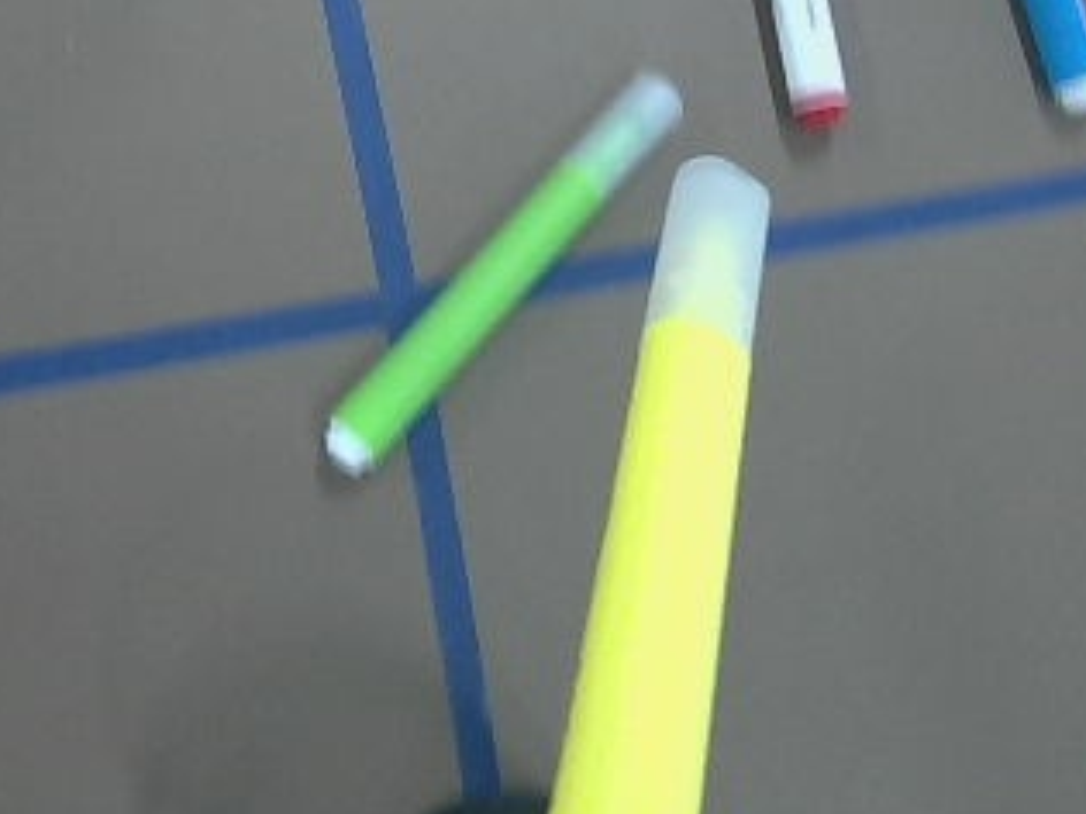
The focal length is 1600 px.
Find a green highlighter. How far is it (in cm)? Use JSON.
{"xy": [639, 118], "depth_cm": 43.6}
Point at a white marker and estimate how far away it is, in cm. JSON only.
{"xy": [808, 50], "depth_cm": 44.4}
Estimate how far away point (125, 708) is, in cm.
40.2
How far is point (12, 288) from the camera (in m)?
0.413
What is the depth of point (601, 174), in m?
0.429
